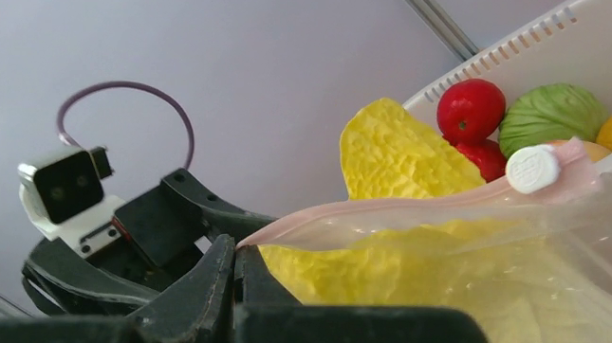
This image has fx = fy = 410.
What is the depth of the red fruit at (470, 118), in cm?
50.0
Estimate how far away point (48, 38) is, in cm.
73.5
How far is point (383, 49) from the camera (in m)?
0.884
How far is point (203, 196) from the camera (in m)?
0.276
